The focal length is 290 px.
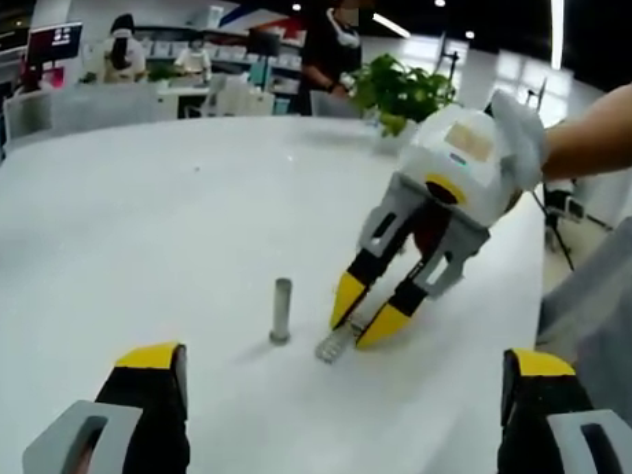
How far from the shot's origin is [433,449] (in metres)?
0.141

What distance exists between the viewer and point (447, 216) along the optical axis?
0.195m

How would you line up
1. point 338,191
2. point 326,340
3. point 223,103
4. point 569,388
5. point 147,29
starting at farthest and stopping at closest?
point 147,29 > point 223,103 > point 338,191 > point 326,340 > point 569,388

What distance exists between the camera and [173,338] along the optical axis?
0.198 meters

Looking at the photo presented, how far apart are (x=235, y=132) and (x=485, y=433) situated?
0.933 meters

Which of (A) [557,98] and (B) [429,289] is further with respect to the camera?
(A) [557,98]

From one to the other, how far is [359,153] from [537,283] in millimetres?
628

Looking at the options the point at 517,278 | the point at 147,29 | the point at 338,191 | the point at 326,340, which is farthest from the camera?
the point at 147,29

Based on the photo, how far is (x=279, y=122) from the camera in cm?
112.1

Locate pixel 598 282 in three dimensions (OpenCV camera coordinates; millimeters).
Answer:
(331, 65, 220)

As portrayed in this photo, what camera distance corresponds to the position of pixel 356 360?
0.687ft

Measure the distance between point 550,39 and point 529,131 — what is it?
487.6 cm

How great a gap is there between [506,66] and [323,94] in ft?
12.598

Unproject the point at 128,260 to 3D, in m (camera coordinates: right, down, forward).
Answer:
(-0.201, 0.028, 0.263)

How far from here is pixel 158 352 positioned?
0.301 feet

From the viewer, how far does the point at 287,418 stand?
16.1 cm

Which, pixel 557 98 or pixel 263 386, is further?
pixel 557 98

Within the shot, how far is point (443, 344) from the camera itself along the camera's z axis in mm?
228

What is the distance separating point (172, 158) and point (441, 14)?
493.9 cm

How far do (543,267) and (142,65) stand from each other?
8.762ft

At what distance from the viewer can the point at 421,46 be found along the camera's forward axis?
3.965 metres

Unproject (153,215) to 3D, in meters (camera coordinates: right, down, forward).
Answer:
(-0.223, -0.025, 0.352)

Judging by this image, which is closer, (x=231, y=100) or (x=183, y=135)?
(x=183, y=135)
